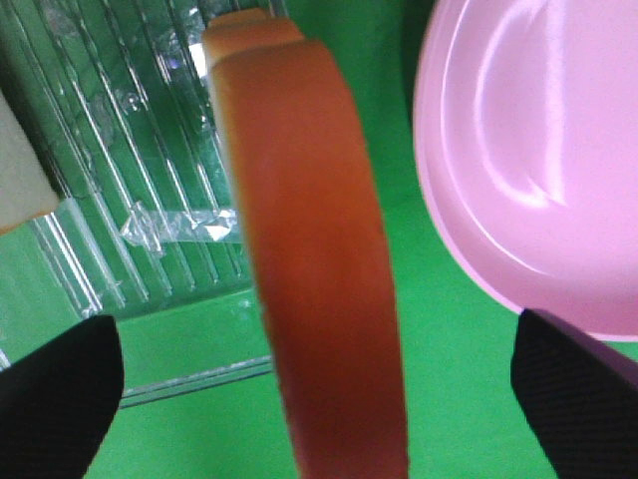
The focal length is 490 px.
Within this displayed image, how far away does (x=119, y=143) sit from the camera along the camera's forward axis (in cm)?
19.6

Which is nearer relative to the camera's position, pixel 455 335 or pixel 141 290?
pixel 141 290

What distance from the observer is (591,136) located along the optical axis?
199 millimetres

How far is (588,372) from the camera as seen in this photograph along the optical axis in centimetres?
9.2

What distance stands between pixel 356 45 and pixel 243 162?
0.13 metres

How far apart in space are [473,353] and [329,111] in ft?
0.68

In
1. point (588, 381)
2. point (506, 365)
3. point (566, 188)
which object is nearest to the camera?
point (588, 381)

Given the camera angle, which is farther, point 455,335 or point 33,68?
point 455,335

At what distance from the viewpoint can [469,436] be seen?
10.71 inches

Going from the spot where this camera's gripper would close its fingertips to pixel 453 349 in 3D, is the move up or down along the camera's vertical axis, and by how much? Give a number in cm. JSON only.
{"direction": "down", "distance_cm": 3.4}

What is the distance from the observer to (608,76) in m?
0.19

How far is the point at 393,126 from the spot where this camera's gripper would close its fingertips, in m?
0.11

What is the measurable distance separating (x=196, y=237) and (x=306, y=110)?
5.92 inches

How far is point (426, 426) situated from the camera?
26.7cm

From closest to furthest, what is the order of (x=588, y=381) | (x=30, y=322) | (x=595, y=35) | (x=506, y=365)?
(x=588, y=381) < (x=595, y=35) < (x=30, y=322) < (x=506, y=365)

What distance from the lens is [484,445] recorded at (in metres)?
0.28

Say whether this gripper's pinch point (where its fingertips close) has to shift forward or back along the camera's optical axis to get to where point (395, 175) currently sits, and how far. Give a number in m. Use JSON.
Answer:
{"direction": "forward", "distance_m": 0.087}

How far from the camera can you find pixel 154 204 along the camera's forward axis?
0.21 m

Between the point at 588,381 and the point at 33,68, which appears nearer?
the point at 588,381

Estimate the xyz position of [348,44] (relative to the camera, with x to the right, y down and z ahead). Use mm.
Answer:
(12, -65, 186)

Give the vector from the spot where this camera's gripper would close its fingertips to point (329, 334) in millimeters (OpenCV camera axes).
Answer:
(2, -14, -48)

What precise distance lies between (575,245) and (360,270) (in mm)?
179

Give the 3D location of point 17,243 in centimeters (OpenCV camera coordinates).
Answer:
(-12.7, 1.1, 21.1)

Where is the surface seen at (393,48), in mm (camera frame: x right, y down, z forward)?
(29, -64, 187)

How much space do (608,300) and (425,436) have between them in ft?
0.39

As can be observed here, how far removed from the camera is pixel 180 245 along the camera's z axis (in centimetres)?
21.5

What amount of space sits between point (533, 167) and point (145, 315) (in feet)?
0.60
